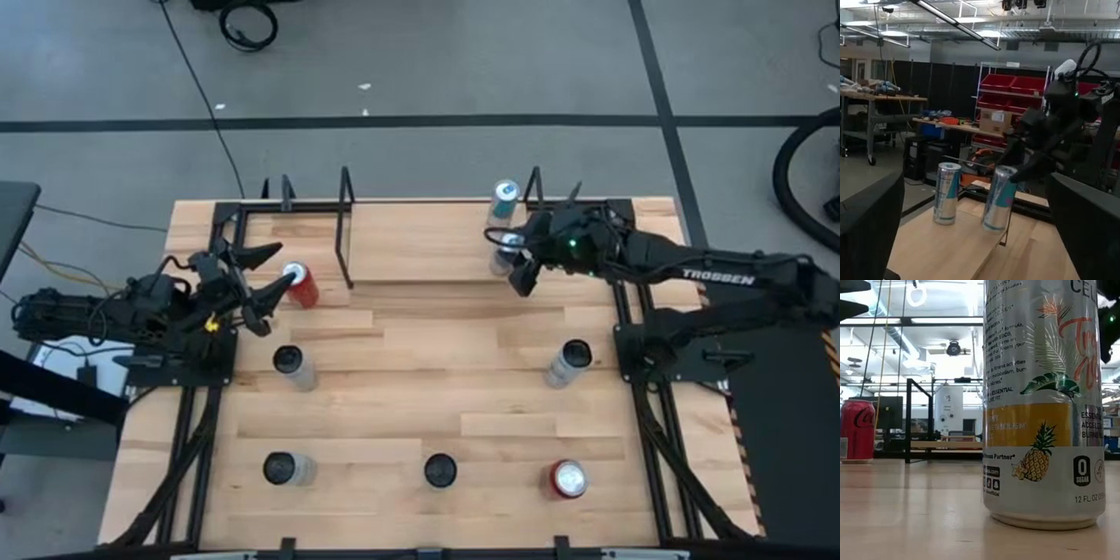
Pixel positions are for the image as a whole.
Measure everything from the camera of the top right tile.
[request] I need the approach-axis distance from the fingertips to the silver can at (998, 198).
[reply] Around 35.1 cm to go.
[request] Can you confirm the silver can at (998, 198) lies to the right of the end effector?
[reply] yes
